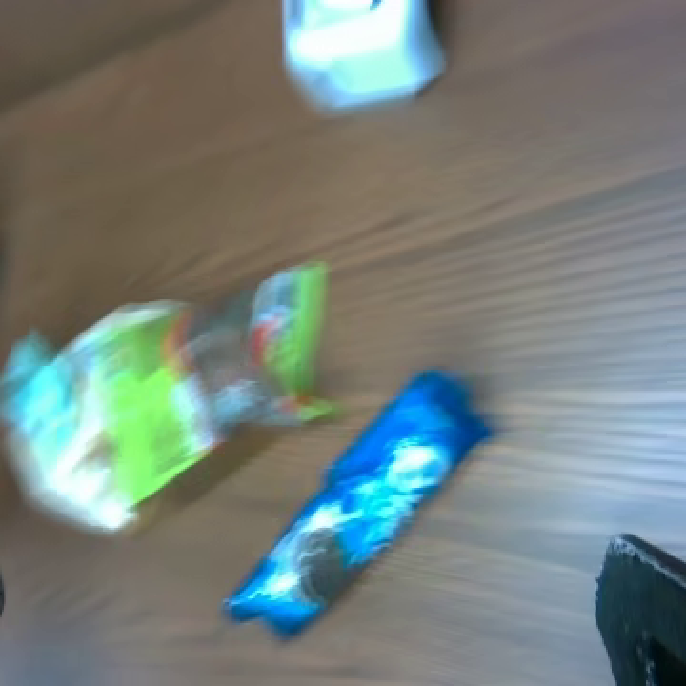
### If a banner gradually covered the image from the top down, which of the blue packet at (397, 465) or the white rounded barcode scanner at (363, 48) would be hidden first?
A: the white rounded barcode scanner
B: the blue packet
A: the white rounded barcode scanner

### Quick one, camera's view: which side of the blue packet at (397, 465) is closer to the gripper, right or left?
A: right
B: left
B: left

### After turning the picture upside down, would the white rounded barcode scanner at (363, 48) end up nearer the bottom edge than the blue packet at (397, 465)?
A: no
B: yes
B: yes

